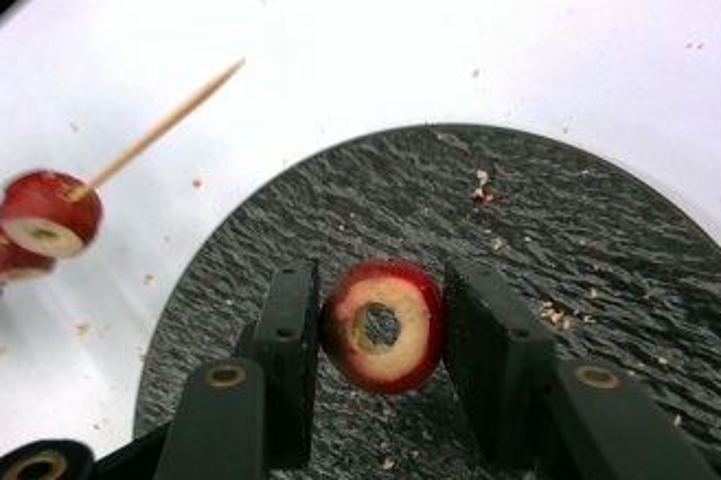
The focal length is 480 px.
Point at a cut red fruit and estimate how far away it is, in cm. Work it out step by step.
Pixel: (382, 283)
Endpoints: (381, 261), (381, 393)
Size in the image = 393 − 261 = 132 px
Physical size ≈ 2.7 cm
Depth = focal length × physical size / size in the image = 480 × 2.7 / 132 = 9.8 cm
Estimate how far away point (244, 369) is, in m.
0.068
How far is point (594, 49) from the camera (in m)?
0.202
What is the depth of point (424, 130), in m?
0.187
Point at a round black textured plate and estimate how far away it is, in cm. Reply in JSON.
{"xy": [594, 248], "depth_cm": 15.9}
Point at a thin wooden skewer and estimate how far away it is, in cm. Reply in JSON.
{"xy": [82, 191], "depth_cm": 16.1}
